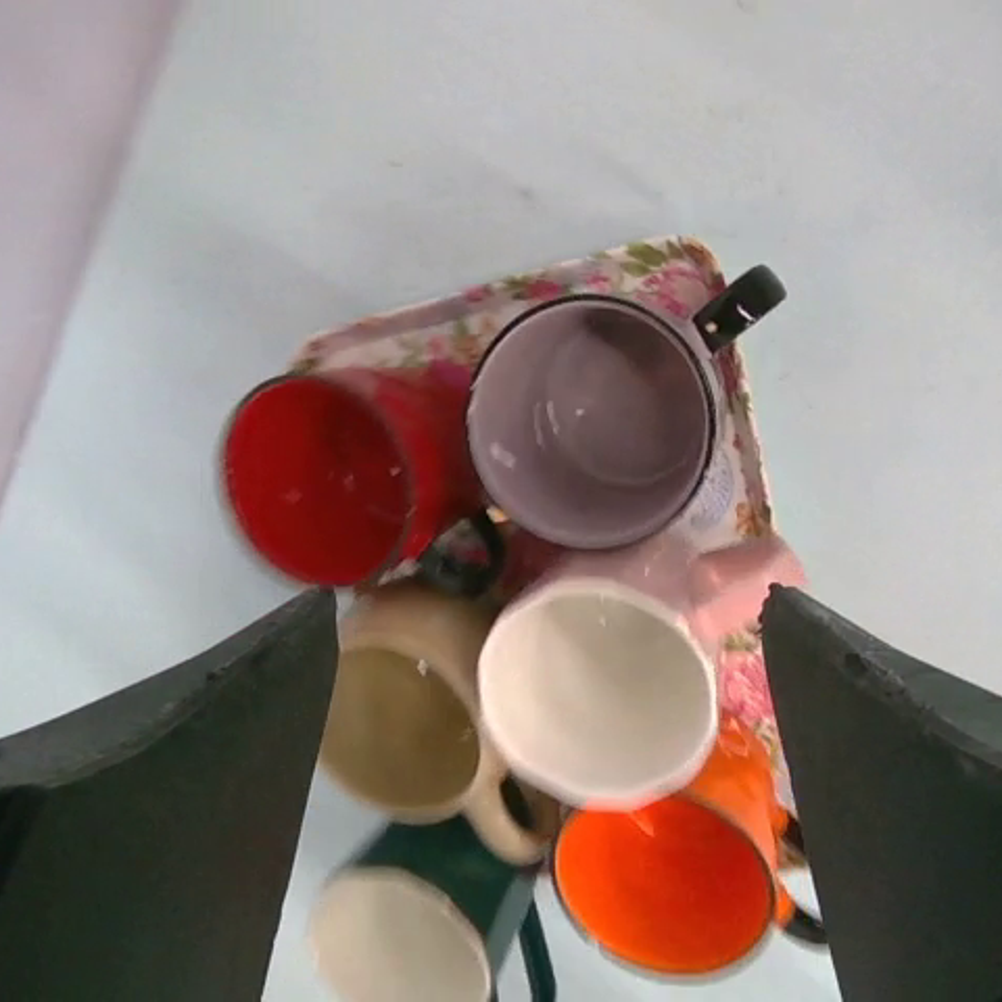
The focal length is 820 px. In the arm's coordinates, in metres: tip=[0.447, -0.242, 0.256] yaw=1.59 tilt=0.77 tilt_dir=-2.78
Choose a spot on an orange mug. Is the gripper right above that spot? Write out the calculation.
Orange mug: at (666, 881)
Going straight down, the gripper lands at: (678, 493)
Offset right in the picture ~ -0.009 m
Offset up in the picture ~ -0.179 m
Picture right, in the arm's axes = (cos(yaw), sin(yaw)) = (cos(1.59), sin(1.59)) = (-0.019, 1.000)
Picture up, in the arm's axes = (-sin(yaw), cos(yaw)) = (-1.000, -0.019)
Move = offset right * picture right + offset up * picture up = -0.009 * (-0.019, 1.000) + (-0.179) * (-1.000, -0.019) = (0.179, -0.006) m
Target = tip + move = (0.447, -0.242) + (0.179, -0.006) = (0.626, -0.248) m
Distance to move = sqrt(0.179**2 + (-0.006)**2) = 0.179 m
Lined up (within 0.02 m)? 0.179 >= 0.02, so no
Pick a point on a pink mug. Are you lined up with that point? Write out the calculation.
Pink mug: at (598, 669)
Going straight down, the gripper lands at: (678, 493)
Offset right in the picture ~ -0.026 m
Offset up in the picture ~ -0.064 m
Picture right, in the arm's axes = (cos(yaw), sin(yaw)) = (cos(1.59), sin(1.59)) = (-0.019, 1.000)
Picture up, in the arm's axes = (-sin(yaw), cos(yaw)) = (-1.000, -0.019)
Move = offset right * picture right + offset up * picture up = -0.026 * (-0.019, 1.000) + (-0.064) * (-1.000, -0.019) = (0.064, -0.025) m
Target = tip + move = (0.447, -0.242) + (0.064, -0.025) = (0.511, -0.267) m
Distance to move = sqrt(0.064**2 + (-0.025)**2) = 0.069 m
Lined up (within 0.02 m)? 0.069 >= 0.02, so no
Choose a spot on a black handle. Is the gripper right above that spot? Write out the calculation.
Black handle: at (754, 293)
Going straight down, the gripper lands at: (678, 493)
Offset right in the picture ~ 0.022 m
Offset up in the picture ~ 0.067 m
Picture right, in the arm's axes = (cos(yaw), sin(yaw)) = (cos(1.59), sin(1.59)) = (-0.019, 1.000)
Picture up, in the arm's axes = (-sin(yaw), cos(yaw)) = (-1.000, -0.019)
Move = offset right * picture right + offset up * picture up = 0.022 * (-0.019, 1.000) + 0.067 * (-1.000, -0.019) = (-0.067, 0.021) m
Target = tip + move = (0.447, -0.242) + (-0.067, 0.021) = (0.380, -0.221) m
Distance to move = sqrt((-0.067)**2 + 0.021**2) = 0.070 m
Lined up (within 0.02 m)? 0.070 >= 0.02, so no
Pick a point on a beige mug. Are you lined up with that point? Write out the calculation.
Beige mug: at (408, 750)
Going straight down, the gripper lands at: (678, 493)
Offset right in the picture ~ -0.123 m
Offset up in the picture ~ -0.126 m
Picture right, in the arm's axes = (cos(yaw), sin(yaw)) = (cos(1.59), sin(1.59)) = (-0.019, 1.000)
Picture up, in the arm's axes = (-sin(yaw), cos(yaw)) = (-1.000, -0.019)
Move = offset right * picture right + offset up * picture up = -0.123 * (-0.019, 1.000) + (-0.126) * (-1.000, -0.019) = (0.128, -0.121) m
Target = tip + move = (0.447, -0.242) + (0.128, -0.121) = (0.575, -0.363) m
Distance to move = sqrt(0.128**2 + (-0.121)**2) = 0.176 m
Lined up (within 0.02 m)? 0.176 >= 0.02, so no
